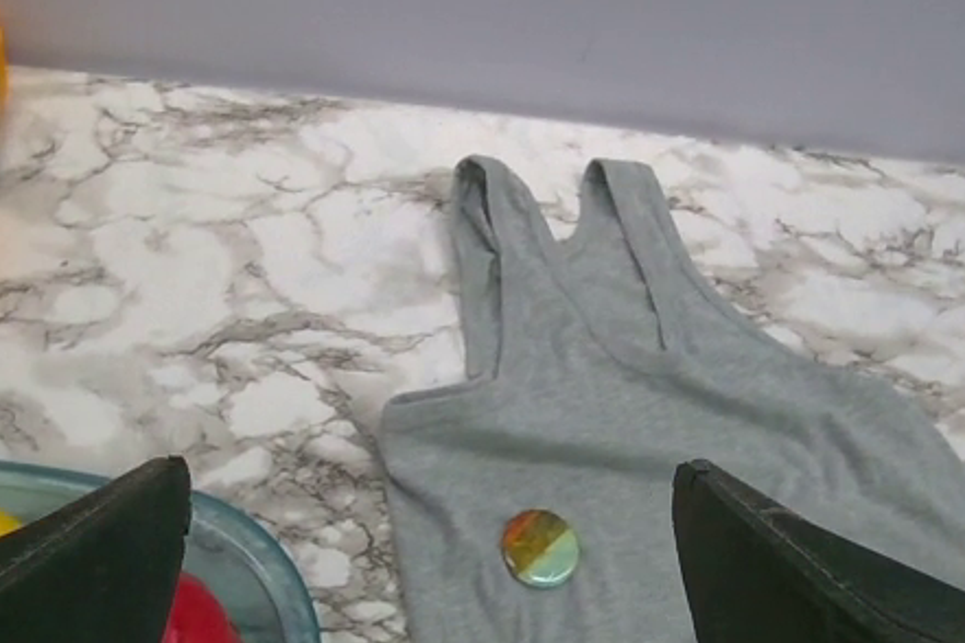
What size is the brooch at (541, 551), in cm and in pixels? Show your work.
Actual size ≈ 4.4 cm
Opposite edges: (511, 521), (568, 578)
Apparent size = √((568 - 511)² + (578 - 521)²) = 81 px
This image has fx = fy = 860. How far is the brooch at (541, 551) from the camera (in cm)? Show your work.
Depth = focal length × actual size / apparent size = 860 × 4.4 / 81 = 46.7 cm
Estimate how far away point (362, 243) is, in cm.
55.8
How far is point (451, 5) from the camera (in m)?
0.57
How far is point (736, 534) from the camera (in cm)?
11.7
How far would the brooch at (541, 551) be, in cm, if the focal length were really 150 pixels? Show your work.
Depth = focal length × actual size / apparent size = 150 × 4.4 / 81 = 8.1 cm
